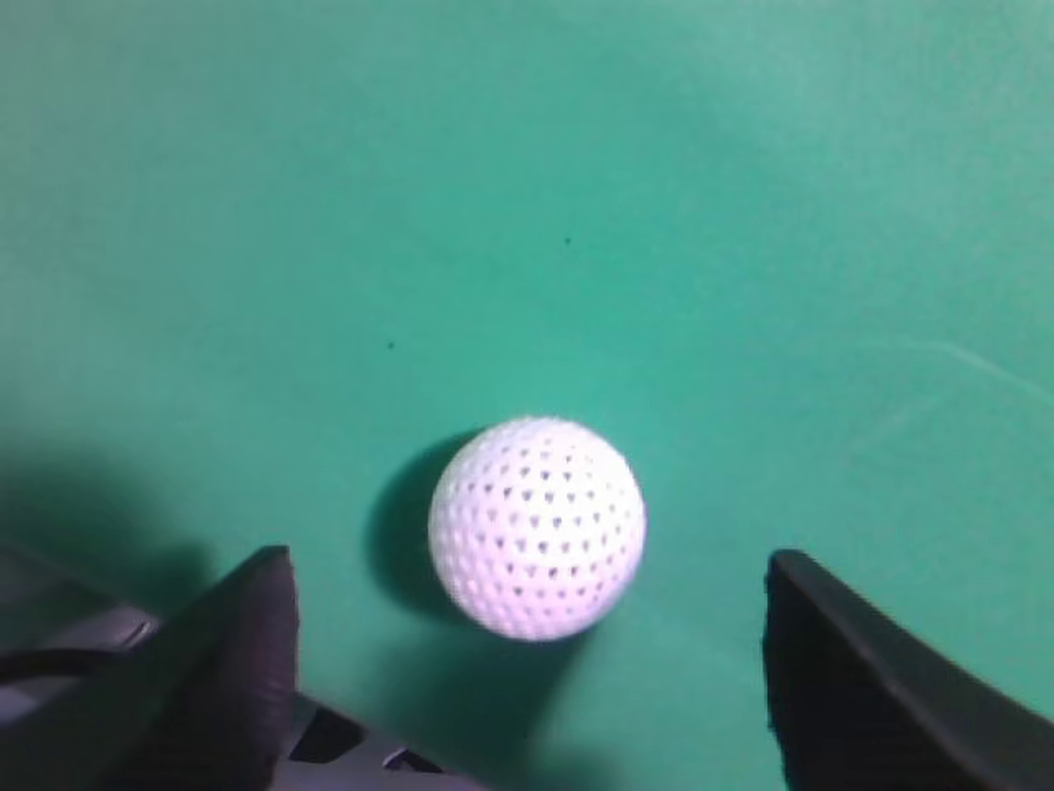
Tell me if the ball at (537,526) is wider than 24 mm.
yes
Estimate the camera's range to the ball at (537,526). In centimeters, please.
13.5
